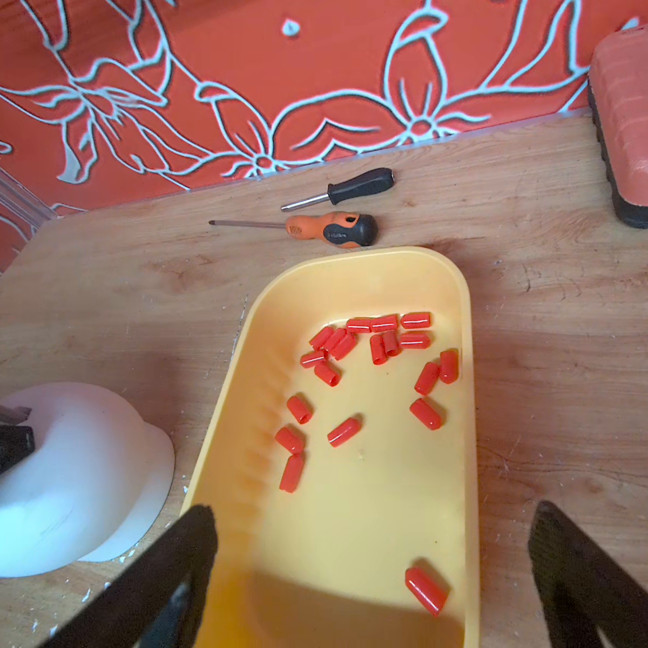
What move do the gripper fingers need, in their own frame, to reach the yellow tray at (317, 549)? Left 4 cm, down 15 cm, forward 9 cm.
